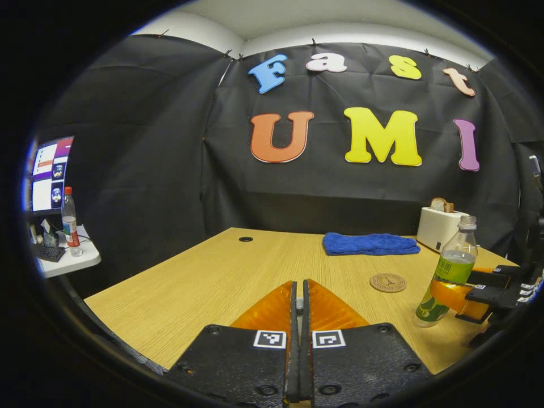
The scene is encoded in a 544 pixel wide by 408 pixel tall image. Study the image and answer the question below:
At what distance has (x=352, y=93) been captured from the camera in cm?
63.6

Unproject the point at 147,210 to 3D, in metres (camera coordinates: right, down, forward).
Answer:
(-0.589, 0.029, 0.700)

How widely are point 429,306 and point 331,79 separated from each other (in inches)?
40.36

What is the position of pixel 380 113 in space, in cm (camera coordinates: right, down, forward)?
(45.6, -46.2, 59.6)

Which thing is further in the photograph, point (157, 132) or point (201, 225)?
point (201, 225)

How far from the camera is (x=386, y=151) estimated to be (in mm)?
606

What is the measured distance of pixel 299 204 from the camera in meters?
0.752

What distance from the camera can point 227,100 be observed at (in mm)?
866

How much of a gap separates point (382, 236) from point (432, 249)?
211 mm

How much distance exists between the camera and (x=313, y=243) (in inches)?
24.61

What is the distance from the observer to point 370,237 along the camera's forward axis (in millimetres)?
572

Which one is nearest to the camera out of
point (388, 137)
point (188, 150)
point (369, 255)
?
point (369, 255)

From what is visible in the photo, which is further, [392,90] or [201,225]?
[201,225]

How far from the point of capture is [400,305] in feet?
0.721

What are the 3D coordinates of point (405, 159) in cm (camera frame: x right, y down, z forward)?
(53.9, -21.7, 57.5)

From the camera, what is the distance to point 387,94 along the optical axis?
0.568 metres

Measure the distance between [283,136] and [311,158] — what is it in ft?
0.598

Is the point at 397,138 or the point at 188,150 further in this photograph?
the point at 188,150

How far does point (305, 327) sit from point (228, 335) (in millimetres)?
42

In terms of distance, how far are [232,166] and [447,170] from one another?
1032 mm

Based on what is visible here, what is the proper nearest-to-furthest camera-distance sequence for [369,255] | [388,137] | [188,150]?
1. [369,255]
2. [388,137]
3. [188,150]

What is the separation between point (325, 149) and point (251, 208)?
45.0 cm

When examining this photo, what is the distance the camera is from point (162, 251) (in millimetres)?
762
